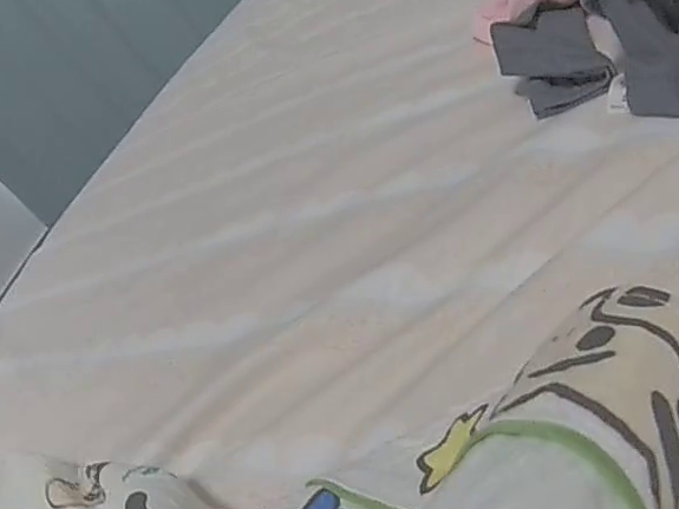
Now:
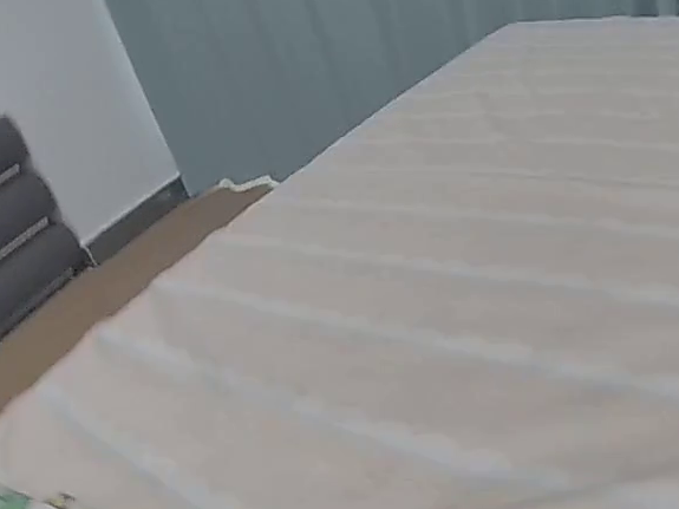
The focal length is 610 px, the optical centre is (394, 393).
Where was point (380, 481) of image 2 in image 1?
[151, 385]
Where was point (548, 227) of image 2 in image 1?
[298, 107]
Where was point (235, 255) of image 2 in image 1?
[47, 259]
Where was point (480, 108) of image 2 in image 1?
[249, 40]
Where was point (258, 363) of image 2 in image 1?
[60, 337]
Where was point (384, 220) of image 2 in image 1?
[162, 169]
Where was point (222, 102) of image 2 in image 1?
[58, 144]
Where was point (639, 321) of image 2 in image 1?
[373, 144]
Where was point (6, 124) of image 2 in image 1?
out of view
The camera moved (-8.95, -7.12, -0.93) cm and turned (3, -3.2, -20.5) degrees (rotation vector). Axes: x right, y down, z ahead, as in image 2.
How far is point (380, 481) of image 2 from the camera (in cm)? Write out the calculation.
In image 1: (151, 385)
Lens distortion: too large to triangulate
Depth by eye: about 30.2 cm
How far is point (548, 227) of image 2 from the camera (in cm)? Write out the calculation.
In image 1: (298, 107)
Lens distortion: too large to triangulate
Depth by eye: about 44.5 cm
